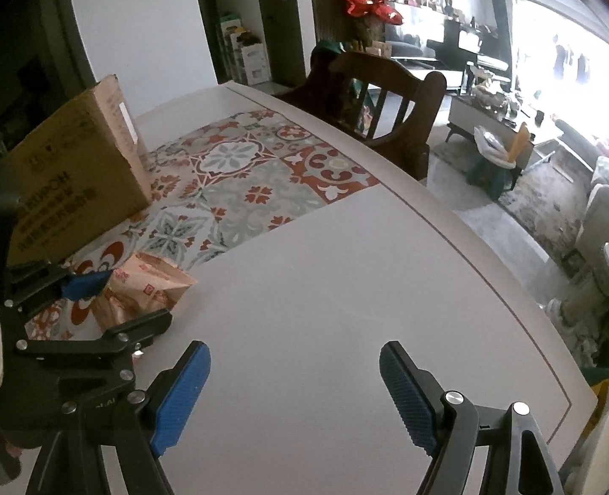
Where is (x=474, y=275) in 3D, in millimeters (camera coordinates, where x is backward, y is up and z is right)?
(-169, -19, 130)

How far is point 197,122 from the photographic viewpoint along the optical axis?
39.8 cm

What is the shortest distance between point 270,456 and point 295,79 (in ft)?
10.49

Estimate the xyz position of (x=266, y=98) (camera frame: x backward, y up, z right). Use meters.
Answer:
(-0.422, 0.274, -0.067)

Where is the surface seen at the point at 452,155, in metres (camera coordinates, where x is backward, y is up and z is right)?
(-1.597, 0.688, 1.065)

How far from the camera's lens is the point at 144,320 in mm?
134

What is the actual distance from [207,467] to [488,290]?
0.733ft

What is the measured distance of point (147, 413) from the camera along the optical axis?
0.06m

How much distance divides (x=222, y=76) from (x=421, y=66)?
271.9 centimetres

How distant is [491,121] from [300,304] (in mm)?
1843

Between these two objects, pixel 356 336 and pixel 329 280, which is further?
pixel 329 280

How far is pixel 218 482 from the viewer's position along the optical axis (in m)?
0.10

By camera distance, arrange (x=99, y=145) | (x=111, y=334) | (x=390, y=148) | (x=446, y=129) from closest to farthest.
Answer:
(x=111, y=334) < (x=99, y=145) < (x=390, y=148) < (x=446, y=129)

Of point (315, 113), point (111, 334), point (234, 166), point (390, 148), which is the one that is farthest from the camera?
point (315, 113)

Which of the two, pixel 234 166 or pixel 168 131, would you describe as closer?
pixel 234 166

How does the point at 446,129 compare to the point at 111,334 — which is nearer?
the point at 111,334

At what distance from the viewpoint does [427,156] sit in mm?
384

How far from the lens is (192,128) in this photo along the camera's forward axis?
15.07 inches

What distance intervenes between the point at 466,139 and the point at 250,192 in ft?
7.38

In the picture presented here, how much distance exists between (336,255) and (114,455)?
0.22 metres

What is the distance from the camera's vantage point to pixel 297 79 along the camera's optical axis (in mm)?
2524

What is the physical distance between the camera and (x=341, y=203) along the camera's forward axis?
22.5 cm

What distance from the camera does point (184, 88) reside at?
109.4 cm
